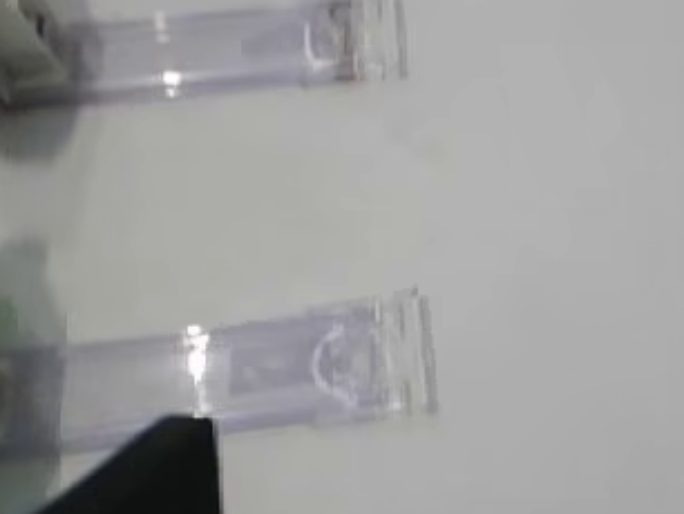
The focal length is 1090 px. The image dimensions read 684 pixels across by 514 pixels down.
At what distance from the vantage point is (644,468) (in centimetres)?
31.2

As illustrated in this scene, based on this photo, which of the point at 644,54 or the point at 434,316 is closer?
the point at 434,316

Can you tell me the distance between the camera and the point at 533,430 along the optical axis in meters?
0.32

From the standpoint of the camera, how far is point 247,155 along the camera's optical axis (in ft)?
1.26

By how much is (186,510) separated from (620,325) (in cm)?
24.5

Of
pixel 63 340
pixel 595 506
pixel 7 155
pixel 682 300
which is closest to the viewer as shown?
pixel 595 506

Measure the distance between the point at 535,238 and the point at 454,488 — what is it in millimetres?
87

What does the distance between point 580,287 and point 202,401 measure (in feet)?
0.40

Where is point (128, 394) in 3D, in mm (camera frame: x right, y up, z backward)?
(-65, -42, -350)

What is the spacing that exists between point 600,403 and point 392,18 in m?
0.17

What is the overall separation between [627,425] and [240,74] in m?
0.19

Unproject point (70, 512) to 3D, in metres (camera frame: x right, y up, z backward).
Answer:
(-0.023, -0.022, -0.098)

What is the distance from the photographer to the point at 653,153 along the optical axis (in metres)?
0.36

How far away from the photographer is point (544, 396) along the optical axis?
1.075ft

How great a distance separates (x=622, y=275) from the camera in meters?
0.34

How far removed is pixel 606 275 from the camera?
0.34 metres

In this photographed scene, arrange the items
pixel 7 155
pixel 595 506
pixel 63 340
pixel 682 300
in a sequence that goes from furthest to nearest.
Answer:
1. pixel 7 155
2. pixel 63 340
3. pixel 682 300
4. pixel 595 506

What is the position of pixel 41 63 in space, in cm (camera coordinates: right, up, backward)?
(-10.2, 6.7, -39.9)

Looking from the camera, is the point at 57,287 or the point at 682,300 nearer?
the point at 682,300

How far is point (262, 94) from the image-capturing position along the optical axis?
396 mm

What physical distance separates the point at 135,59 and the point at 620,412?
0.710ft

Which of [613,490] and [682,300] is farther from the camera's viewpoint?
[682,300]

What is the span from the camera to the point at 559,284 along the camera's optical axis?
34.4 cm
